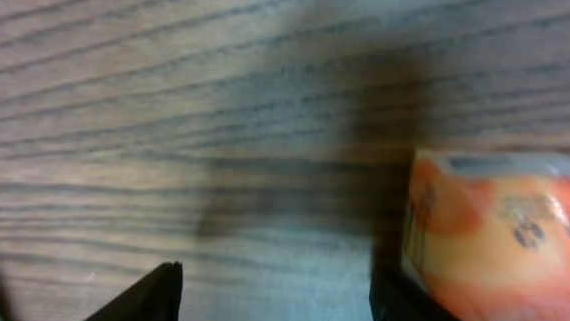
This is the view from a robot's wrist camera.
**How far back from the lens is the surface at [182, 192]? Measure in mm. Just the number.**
104

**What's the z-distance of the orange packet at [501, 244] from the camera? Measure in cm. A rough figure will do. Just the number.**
8

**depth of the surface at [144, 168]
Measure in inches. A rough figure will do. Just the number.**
4

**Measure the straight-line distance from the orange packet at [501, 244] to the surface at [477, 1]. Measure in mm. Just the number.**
59

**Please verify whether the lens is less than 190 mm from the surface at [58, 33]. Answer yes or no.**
yes

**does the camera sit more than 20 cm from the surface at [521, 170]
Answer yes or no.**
no

